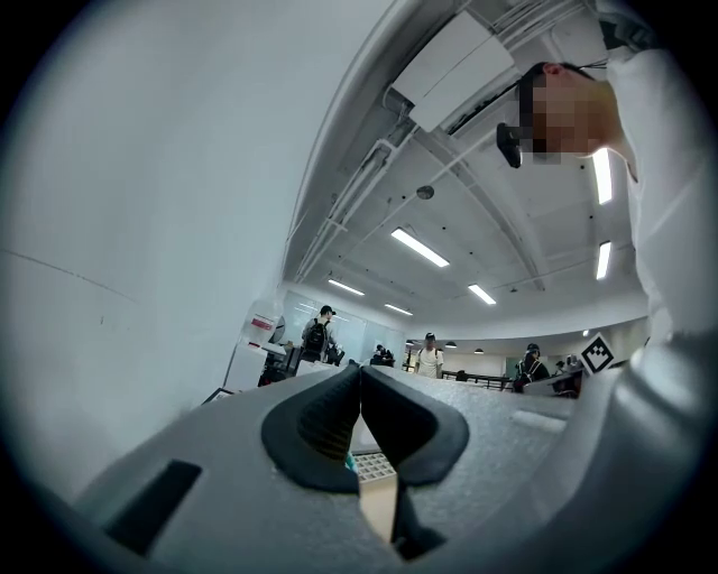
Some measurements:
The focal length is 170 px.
(1) Which would the camera see as farther away: the spot at pixel 412,334 or the spot at pixel 251,315?
Solution: The spot at pixel 412,334
(2) Answer this for the image: the spot at pixel 353,149 closer to the camera than the spot at pixel 298,296? Return a boolean.
Solution: True
(3) Camera distance of the spot at pixel 228,343 (m)?
Solution: 1.05 metres
(4) From the camera, how far is the spot at pixel 347,133 (m)?
Solution: 1.71 metres
(5) The spot at pixel 332,127 — depth (m)?
Solution: 1.20 metres
